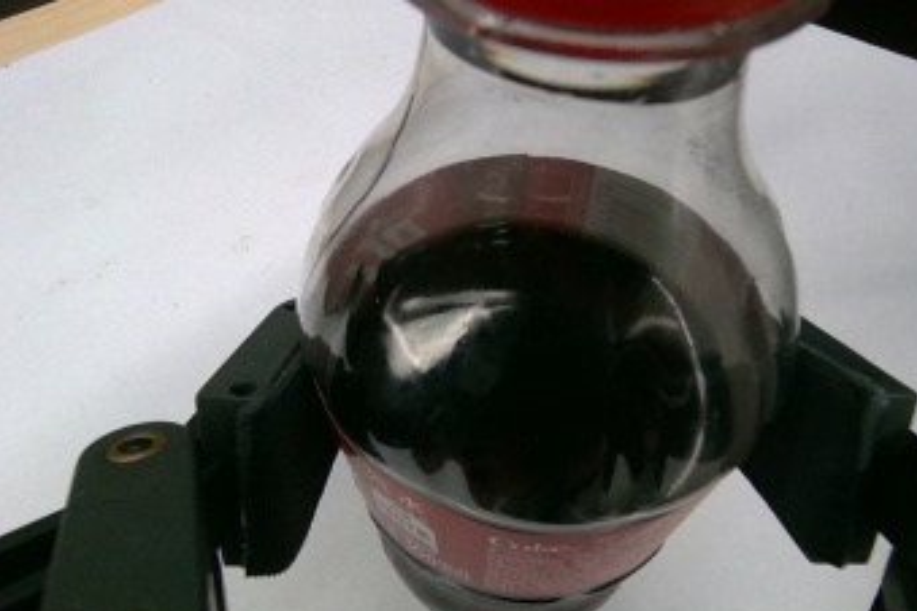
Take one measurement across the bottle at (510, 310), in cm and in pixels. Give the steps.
True size: about 7.0 cm
Edges: (301, 297), (795, 329)
Size in the image = sqrt((795 - 301)^2 + (329 - 297)^2) = 495 px
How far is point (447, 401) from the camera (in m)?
0.070
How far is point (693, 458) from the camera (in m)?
0.073
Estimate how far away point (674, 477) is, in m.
0.073
